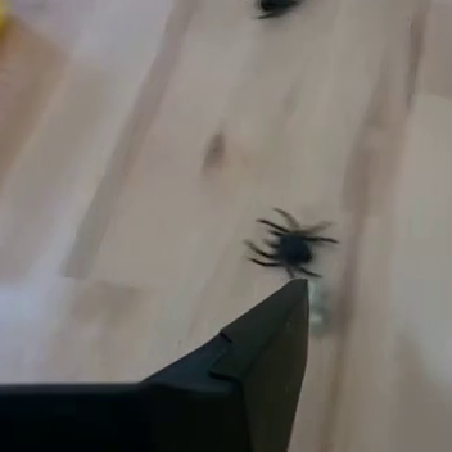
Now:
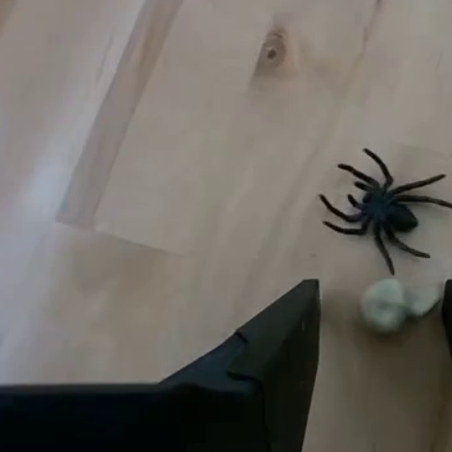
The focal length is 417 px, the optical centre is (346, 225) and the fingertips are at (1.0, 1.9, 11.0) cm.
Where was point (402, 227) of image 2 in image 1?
[304, 258]
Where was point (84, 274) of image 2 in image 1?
[81, 312]
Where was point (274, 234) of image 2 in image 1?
[217, 271]
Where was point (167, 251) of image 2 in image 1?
[142, 289]
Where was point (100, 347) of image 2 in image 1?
[91, 367]
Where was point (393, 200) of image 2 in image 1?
[299, 240]
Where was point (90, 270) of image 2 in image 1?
[86, 309]
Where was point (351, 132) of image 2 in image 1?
[267, 198]
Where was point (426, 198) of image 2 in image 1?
[321, 238]
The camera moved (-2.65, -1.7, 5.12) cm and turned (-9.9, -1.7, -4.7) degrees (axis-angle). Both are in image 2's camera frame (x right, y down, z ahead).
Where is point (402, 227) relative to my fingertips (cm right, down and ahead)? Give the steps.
Same point in image 1: (304, 258)
Lens distortion: small
With the camera's turn undone = (304, 258) rotated by (9.9, 1.7, 4.7) degrees = (317, 183)
Parallax in x = 317 − 402 = -85 px
Pixels from centre = 317 − 346 = -29 px
Depth = (focal length × move right − pixels from centre × move ahead) ÷ parallax = (417 × (-2.65) − (-29) × 5.12) ÷ (-85) = (-1105.05 − (-148.48)) ÷ (-85) = -956.57 ÷ (-85) = 11.3 cm
Right of the camera = (x − centre x) × depth ÷ focal length = (402 − 346) × 11.3 ÷ 417 = 1.5 cm
Down from the camera = (y − centre y) × depth ÷ focal length = (227 − 225) × 11.3 ÷ 417 = 0.1 cm
From the fingertips = (right, down, depth) − fingertips = (1.5, 0.1, 11.3) − (1.0, 1.9, 11.0) = (0.5, -1.8, 0.3) cm
Would closing now pinch that exact spot? maybe
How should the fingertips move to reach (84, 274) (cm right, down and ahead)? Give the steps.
Same point in image 1: (81, 312)
Lens distortion: small
With the camera's turn undone = (81, 312) rotated by (9.9, 1.7, 4.7) degrees = (99, 217)
Parallax in y = 217 − 274 = -57 px
Pixels from centre = 217 − 225 = -8 px
Depth = (focal length × move down − pixels from centre × move ahead) ÷ parallax = (417 × (-1.7) − (-8) × 5.12) ÷ (-57) = (-708.9 − (-40.96)) ÷ (-57) = -667.94 ÷ (-57) = 11.7 cm
Right of the camera = (x − centre x) × depth ÷ focal length = (84 − 346) × 11.7 ÷ 417 = -7.4 cm
Down from the camera = (y − centre y) × depth ÷ focal length = (274 − 225) × 11.7 ÷ 417 = 1.4 cm
From the fingertips = (right, down, depth) − fingertips = (-7.4, 1.4, 11.7) − (1.0, 1.9, 11.0) = (-8.4, -0.5, 0.7) cm
Would closing now pinch that exact spot? no
